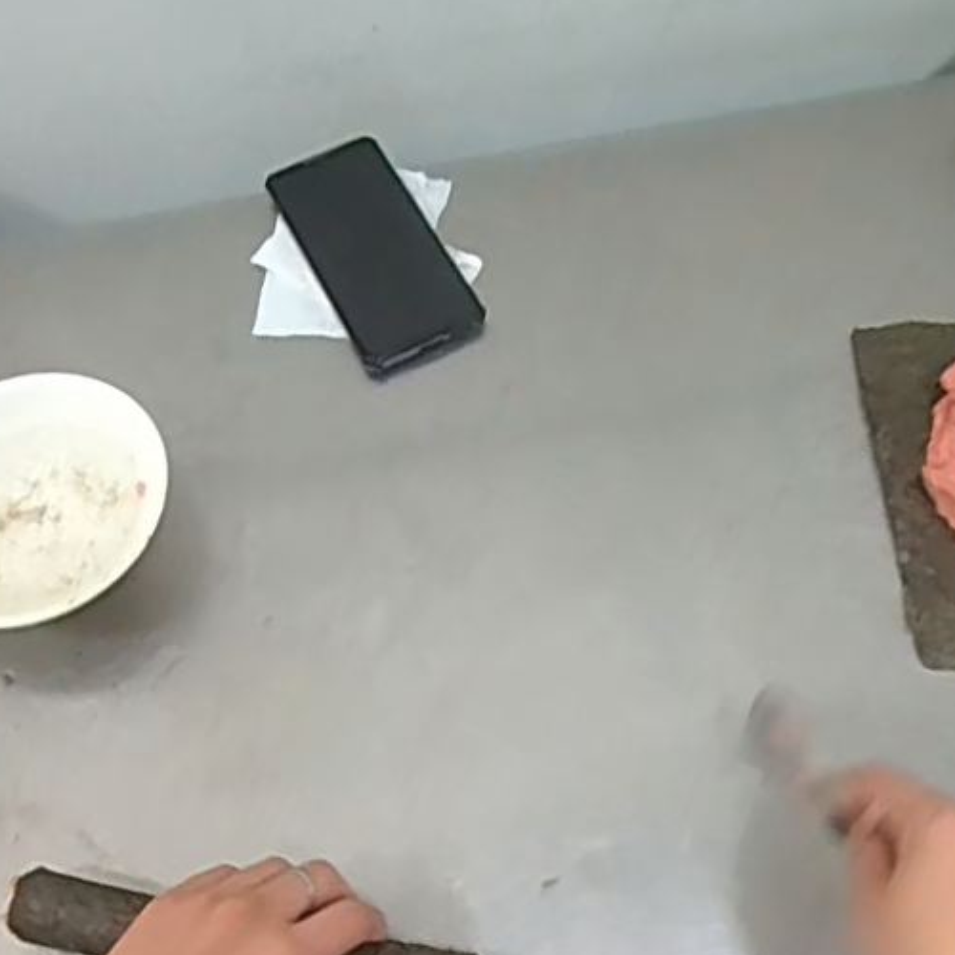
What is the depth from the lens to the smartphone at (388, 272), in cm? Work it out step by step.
Edge pixels: (320, 152), (433, 355)
Real size parallel to the image plane ≈ 14.2 cm
Apparent size = √((433 − 320)² + (355 − 152)²) = 232 px
Focal length ≈ 1090 px
Depth = focal length × real size / apparent size = 1090 × 14.2 / 232 = 66.7 cm
